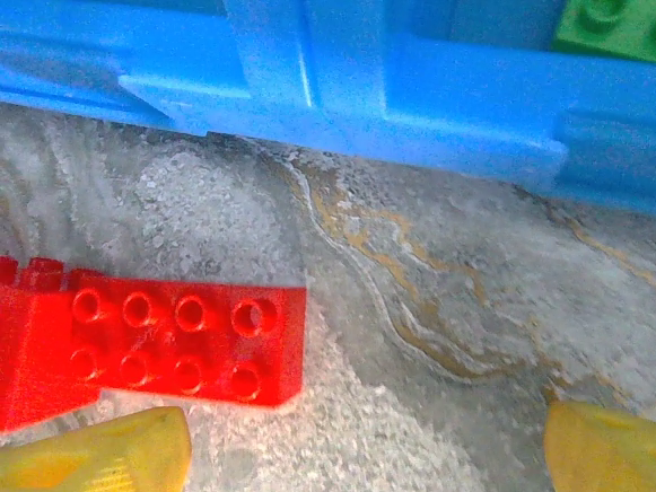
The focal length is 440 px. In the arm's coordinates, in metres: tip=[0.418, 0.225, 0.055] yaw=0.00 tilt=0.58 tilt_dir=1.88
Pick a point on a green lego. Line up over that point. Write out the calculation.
Green lego: pixel (640, 31)
Spot straight below the gripper: (390, 394)
Gap right in the image ≈ 0.064 m
Gap up in the image ≈ 0.087 m
Image right, in the arm's axes = (cos(yaw), sin(yaw)) = (cos(0.00), sin(0.00)) = (1.000, 0.000)
Image up, in the arm's axes = (-sin(yaw), cos(yaw)) = (0.000, 1.000)
Move = gap right × image right + gap up × image up = 0.064 × (1.000, 0.000) + 0.087 × (0.000, 1.000) = (0.064, 0.087) m
New position = tip + move = (0.418, 0.225) + (0.064, 0.087) = (0.482, 0.312) m
Distance to move = √(0.064² + 0.087²) = 0.108 m
Already lined up (within 0.02 m)? 0.108 ≥ 0.02, so no
